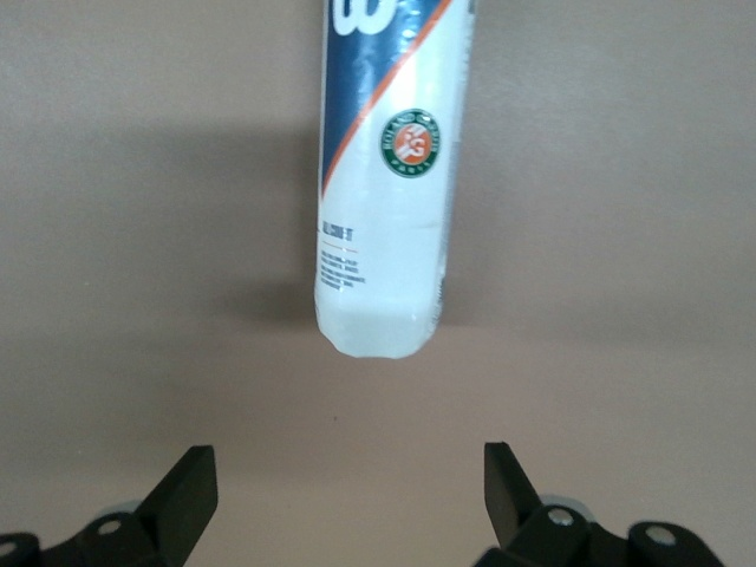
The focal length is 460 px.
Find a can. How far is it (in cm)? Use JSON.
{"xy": [395, 53], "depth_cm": 19.6}
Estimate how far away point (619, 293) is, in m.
0.300
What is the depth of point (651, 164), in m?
0.273
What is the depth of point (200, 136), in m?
0.277
